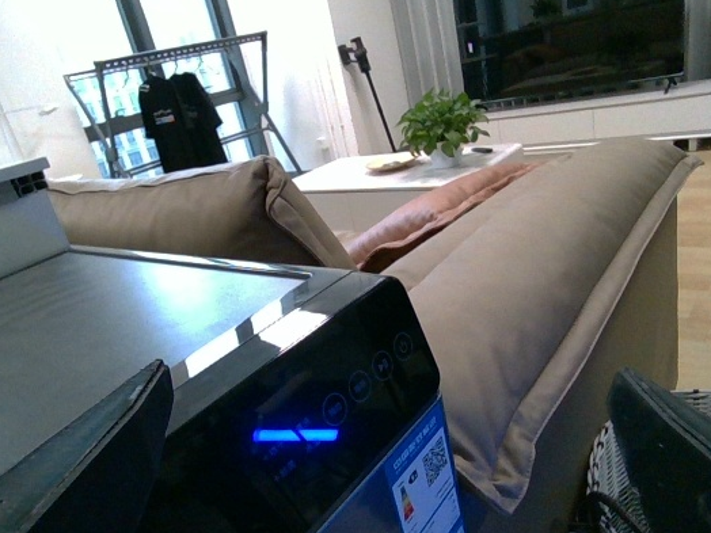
the point at (482, 236) depth value: 0.752 m
the point at (227, 404) distance from lens: 0.245 m
the point at (113, 445)–the point at (482, 236) distance: 0.711 m
the point at (227, 404) / the point at (632, 400) distance: 0.190 m
distance camera to the point at (585, 475): 0.739 m
